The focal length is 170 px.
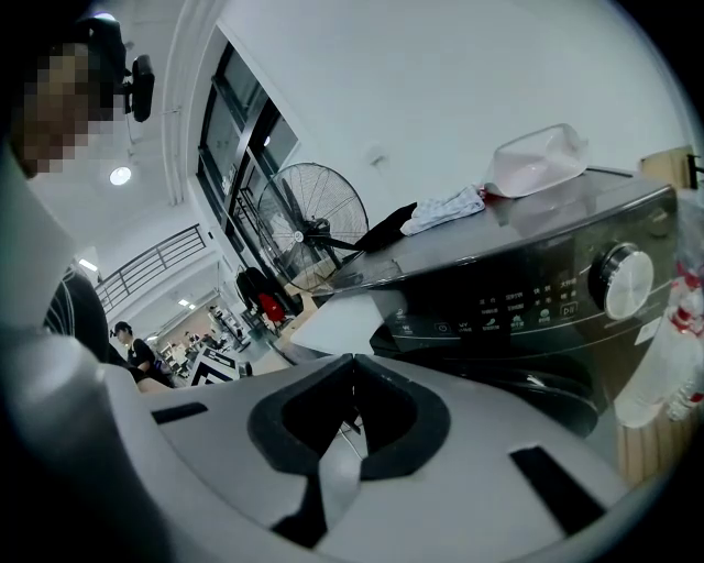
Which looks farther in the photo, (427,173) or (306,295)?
(306,295)

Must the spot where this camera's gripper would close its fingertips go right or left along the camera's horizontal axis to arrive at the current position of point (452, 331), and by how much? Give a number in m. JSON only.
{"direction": "right", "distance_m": 0.127}

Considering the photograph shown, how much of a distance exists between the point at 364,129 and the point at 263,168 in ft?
5.678

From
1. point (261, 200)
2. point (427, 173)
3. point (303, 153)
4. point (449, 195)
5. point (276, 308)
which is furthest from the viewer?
point (276, 308)

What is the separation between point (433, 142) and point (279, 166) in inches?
77.34

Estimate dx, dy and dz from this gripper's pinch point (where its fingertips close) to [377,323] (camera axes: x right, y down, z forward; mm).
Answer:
(43, 20, 137)

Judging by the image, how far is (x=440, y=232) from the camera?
260 mm

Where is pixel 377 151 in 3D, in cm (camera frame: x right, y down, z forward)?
(13.8, -71.9, 82.5)

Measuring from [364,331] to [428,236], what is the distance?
0.643ft

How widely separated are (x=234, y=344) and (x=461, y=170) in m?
5.744

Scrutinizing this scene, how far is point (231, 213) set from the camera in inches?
119.29

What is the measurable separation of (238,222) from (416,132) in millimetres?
3786

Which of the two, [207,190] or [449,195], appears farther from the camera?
[207,190]

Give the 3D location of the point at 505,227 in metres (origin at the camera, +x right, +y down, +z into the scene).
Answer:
(0.164, -0.053, 0.139)

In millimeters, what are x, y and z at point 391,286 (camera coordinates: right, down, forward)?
(47, 14, 207)

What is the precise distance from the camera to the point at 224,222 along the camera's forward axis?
3452 millimetres

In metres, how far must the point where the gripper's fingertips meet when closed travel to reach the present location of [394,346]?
0.191

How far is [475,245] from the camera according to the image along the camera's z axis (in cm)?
14.8

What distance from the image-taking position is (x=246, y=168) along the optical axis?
2045 millimetres

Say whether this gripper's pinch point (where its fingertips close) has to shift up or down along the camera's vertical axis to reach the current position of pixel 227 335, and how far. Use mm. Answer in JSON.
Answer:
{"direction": "down", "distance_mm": 1696}

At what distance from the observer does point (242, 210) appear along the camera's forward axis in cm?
260.9

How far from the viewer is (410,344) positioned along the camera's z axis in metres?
0.237

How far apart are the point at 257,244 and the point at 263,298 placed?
3.685ft

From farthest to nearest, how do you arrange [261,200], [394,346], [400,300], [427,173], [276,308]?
1. [276,308]
2. [261,200]
3. [427,173]
4. [394,346]
5. [400,300]

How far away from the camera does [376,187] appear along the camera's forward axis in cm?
94.9

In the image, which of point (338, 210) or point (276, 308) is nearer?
point (338, 210)

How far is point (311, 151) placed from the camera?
3.357 feet
